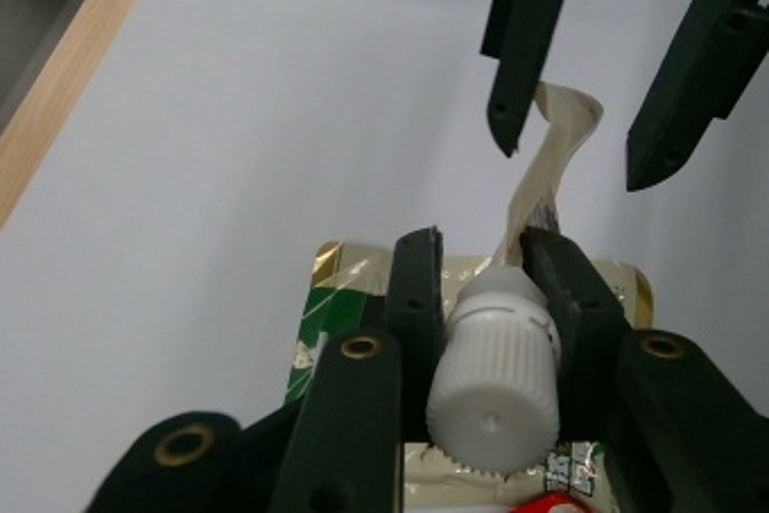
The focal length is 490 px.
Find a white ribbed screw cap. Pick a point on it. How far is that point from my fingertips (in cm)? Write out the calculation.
Where the fingertips would meet: pixel (471, 274), depth: about 11.4 cm
White ribbed screw cap: pixel (491, 405), depth: about 7.1 cm
Ahead = object depth - fingertip depth = 7.1 - 11.4 = -4.3 cm
Right of the fingertips: about -0.1 cm
Down from the fingertips: about 1.6 cm
Total distance = sqrt(ahead^2 + right^2 + down^2) = sqrt((-4.3)^2 + (-0.1)^2 + 1.6^2) = 4.6 cm
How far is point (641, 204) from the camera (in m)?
0.26
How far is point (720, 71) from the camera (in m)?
0.10
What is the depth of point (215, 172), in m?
0.33
